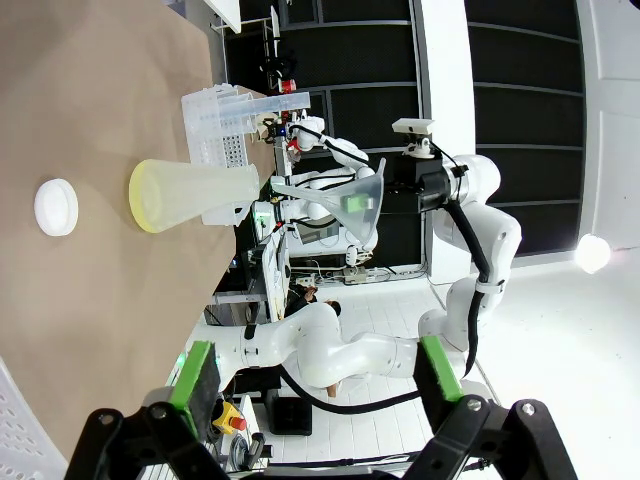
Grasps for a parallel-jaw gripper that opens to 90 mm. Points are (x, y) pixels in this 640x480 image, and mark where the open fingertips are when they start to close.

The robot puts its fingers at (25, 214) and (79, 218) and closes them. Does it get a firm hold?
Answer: Yes

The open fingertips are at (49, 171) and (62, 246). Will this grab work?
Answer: Yes

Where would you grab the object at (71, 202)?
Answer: [[50, 169], [61, 248]]

